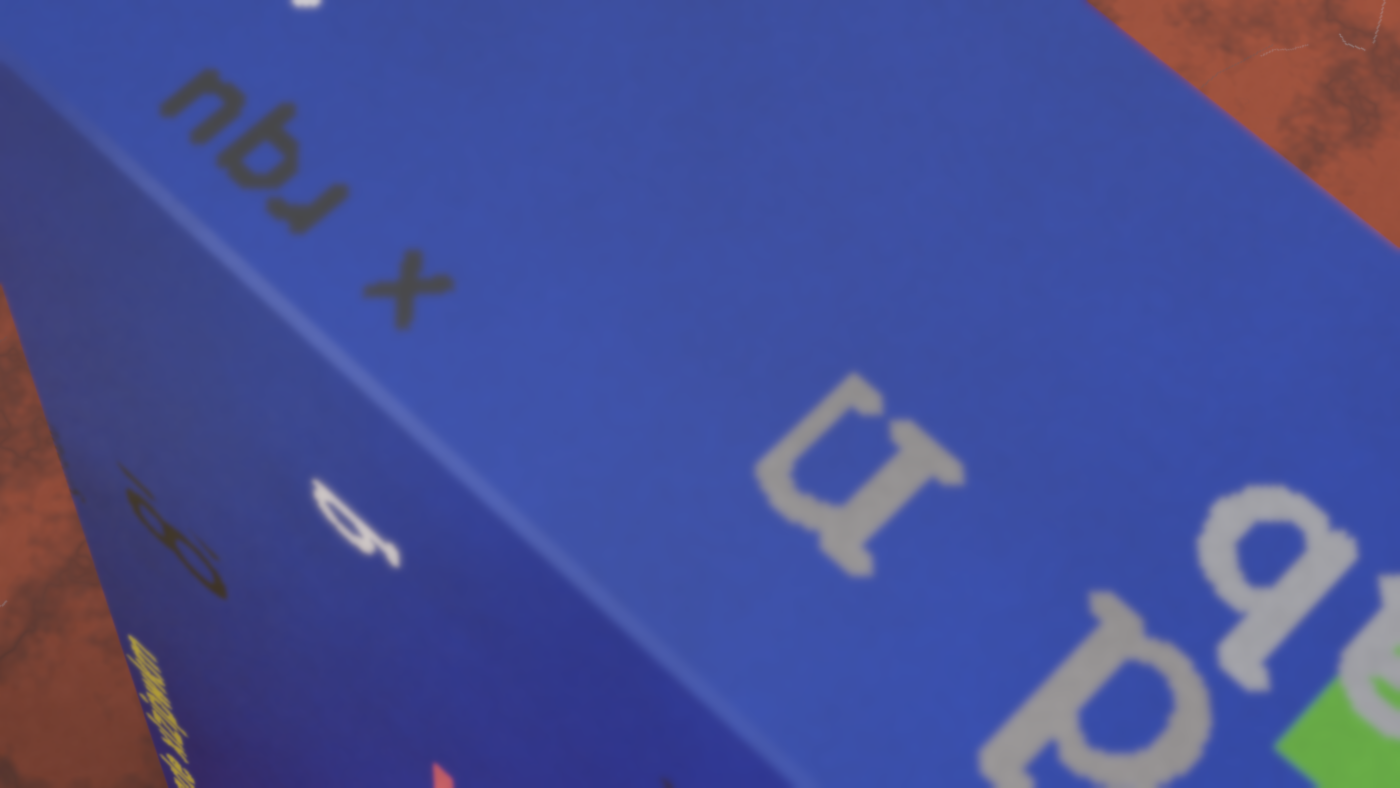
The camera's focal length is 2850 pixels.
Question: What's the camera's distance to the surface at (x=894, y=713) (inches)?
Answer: 6.7 inches

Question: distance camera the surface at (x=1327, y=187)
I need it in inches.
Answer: 20.3 inches

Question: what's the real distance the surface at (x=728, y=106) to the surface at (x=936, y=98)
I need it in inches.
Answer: 0.5 inches

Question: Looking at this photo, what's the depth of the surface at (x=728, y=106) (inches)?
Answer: 7.4 inches

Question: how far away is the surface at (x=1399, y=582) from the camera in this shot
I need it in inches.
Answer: 7.0 inches

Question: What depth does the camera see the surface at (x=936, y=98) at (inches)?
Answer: 7.5 inches

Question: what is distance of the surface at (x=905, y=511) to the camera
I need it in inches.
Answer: 7.0 inches

